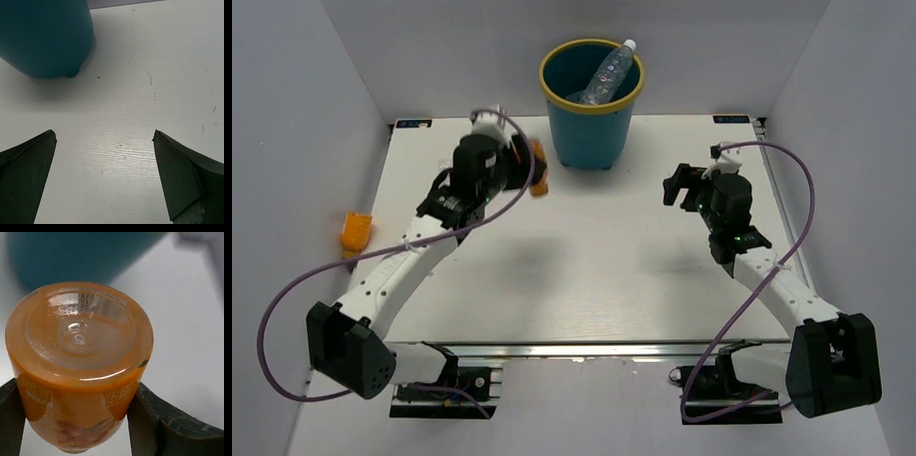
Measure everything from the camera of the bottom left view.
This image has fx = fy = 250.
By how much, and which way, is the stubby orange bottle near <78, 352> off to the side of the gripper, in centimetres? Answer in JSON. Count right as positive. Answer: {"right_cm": 0.3}
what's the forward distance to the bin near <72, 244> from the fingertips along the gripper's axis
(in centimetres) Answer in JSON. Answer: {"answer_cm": 22.0}
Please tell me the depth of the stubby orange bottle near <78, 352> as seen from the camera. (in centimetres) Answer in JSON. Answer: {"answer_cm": 9.1}
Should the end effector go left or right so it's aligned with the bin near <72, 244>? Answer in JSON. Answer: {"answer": "left"}
